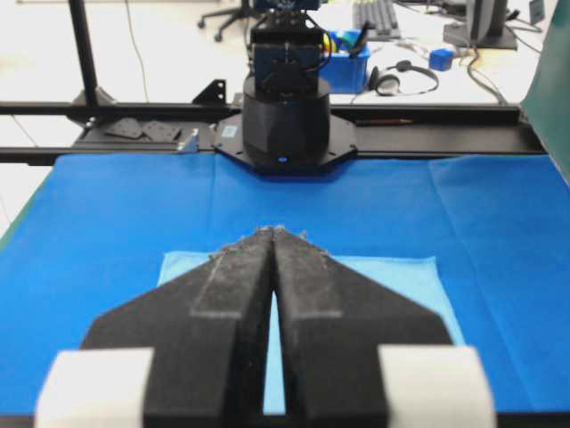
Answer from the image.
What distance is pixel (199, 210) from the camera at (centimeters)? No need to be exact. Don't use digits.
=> Seventy centimetres.
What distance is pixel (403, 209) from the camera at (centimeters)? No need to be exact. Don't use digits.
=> Seventy-one centimetres.
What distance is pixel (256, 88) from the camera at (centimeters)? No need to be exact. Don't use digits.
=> Seventy-four centimetres.
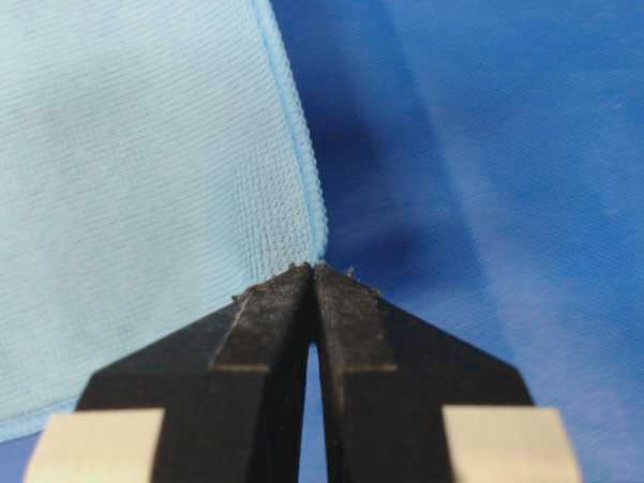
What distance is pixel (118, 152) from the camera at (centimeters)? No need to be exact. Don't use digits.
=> Nineteen centimetres.
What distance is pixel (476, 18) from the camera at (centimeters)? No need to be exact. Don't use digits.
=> Twenty-one centimetres.
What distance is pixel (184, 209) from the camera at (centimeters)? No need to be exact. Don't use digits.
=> Nineteen centimetres.
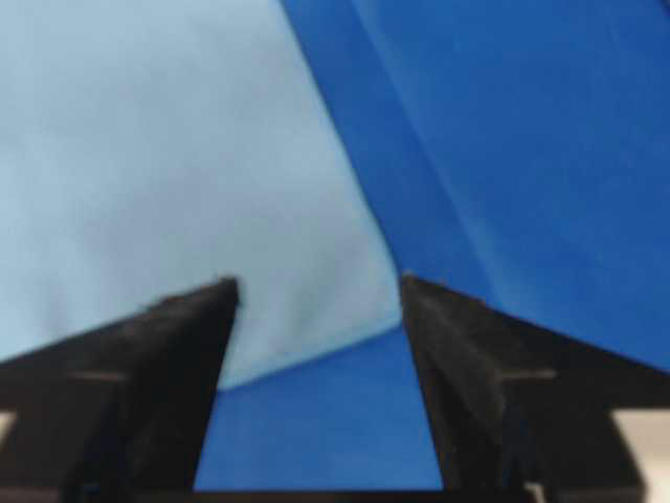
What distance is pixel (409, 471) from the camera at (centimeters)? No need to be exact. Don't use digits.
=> Twenty-eight centimetres.
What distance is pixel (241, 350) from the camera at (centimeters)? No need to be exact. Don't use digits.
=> Twenty-nine centimetres.
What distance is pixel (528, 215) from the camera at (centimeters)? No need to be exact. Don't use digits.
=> Thirty-two centimetres.
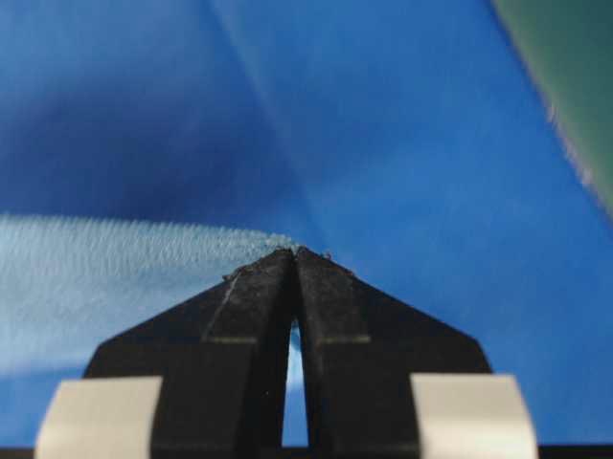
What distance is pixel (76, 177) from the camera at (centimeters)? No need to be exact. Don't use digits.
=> Thirty-four centimetres.
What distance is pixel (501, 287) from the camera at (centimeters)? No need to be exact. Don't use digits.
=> Thirty-five centimetres.
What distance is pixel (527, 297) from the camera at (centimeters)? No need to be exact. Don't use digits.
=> Thirty-five centimetres.
